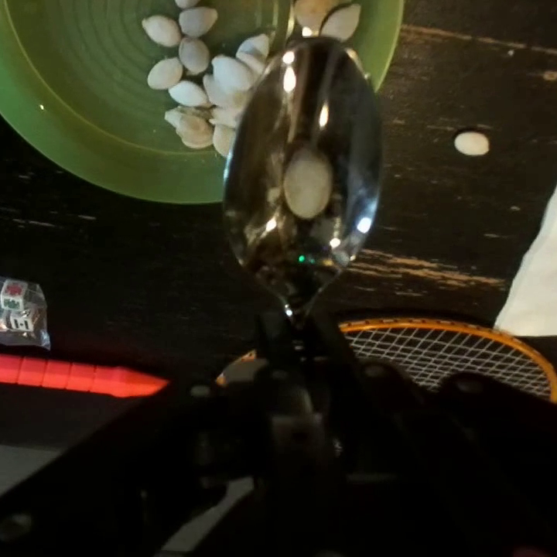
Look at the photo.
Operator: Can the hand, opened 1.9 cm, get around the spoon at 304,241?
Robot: no
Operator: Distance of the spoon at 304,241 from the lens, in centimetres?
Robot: about 15.0 cm
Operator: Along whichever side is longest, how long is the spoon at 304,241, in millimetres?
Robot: about 67 mm
